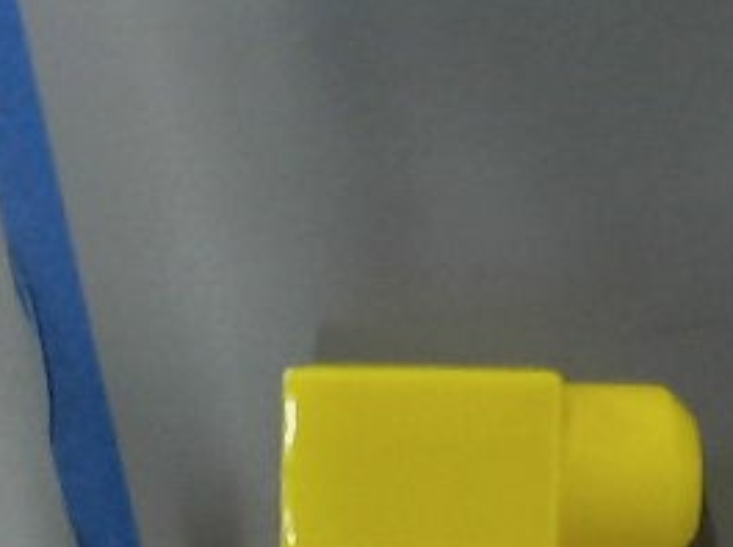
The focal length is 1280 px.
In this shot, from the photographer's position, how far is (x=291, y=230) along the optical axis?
0.203 metres

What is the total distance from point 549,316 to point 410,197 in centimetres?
2.9

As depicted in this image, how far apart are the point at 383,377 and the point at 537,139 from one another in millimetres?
52

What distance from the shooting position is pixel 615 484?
17.1cm

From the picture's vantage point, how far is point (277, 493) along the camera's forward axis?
202mm

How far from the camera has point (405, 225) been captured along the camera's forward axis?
20.2 centimetres

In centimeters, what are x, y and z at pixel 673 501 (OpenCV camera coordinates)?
(4.2, 3.1, 17.2)

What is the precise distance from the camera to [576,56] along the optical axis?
20.0 cm

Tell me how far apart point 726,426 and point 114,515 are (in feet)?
0.318

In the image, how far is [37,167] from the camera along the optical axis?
20.7 cm

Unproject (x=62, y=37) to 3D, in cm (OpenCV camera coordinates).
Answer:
(-4.7, -3.7, 20.8)

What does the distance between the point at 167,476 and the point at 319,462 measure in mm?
42

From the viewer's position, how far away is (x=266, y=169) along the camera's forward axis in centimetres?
20.4

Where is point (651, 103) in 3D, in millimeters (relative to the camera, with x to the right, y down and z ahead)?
(44, -27, 199)

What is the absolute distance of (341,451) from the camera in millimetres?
171

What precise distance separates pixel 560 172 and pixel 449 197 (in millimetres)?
18

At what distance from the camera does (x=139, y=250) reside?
0.205 m

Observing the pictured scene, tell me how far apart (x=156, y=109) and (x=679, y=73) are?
8.2cm
